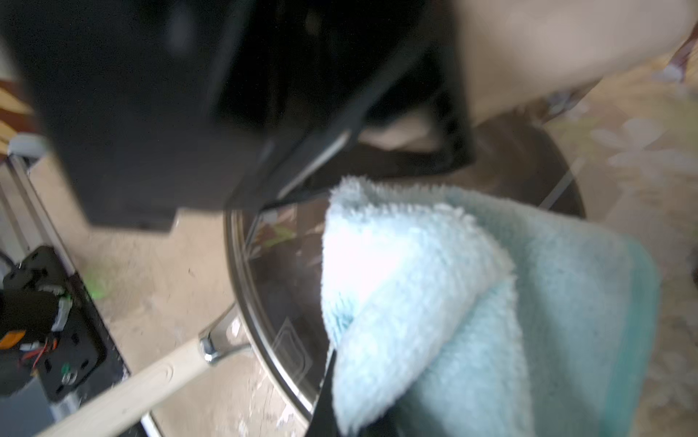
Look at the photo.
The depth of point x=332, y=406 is 0.062 metres.
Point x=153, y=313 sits 0.318 metres from the camera.
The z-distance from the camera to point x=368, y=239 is 0.063 metres.
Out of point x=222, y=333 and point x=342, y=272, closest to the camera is point x=342, y=272.
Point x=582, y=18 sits 0.063 metres from the camera.
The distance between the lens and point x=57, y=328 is 0.311 metres.
